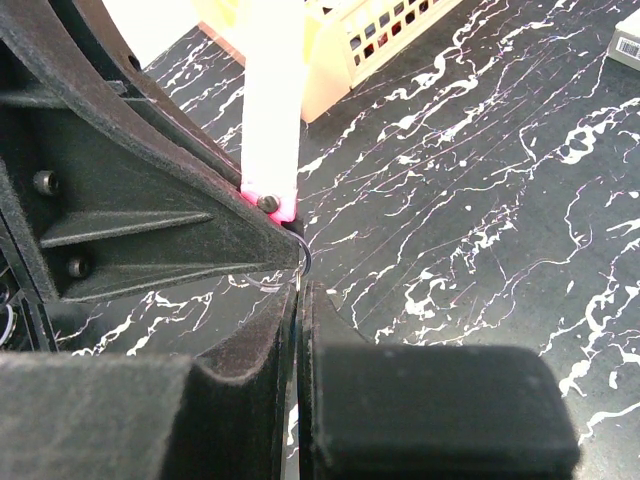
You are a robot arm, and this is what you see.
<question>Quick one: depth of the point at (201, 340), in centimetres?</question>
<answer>about 38.0 centimetres</answer>
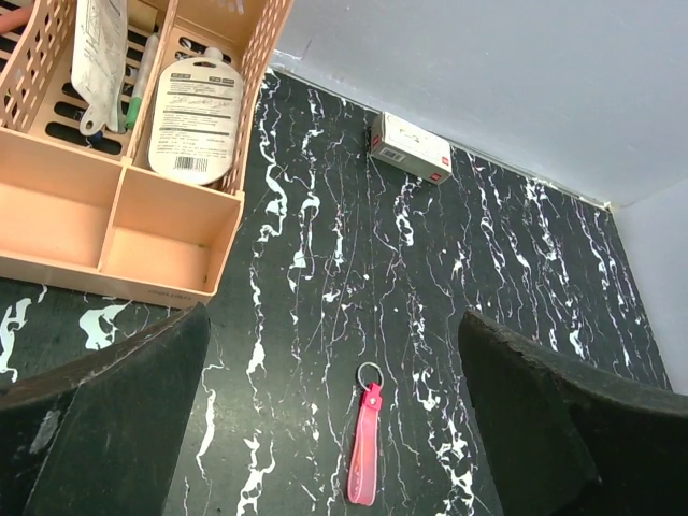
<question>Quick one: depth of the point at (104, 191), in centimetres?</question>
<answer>about 30.6 centimetres</answer>
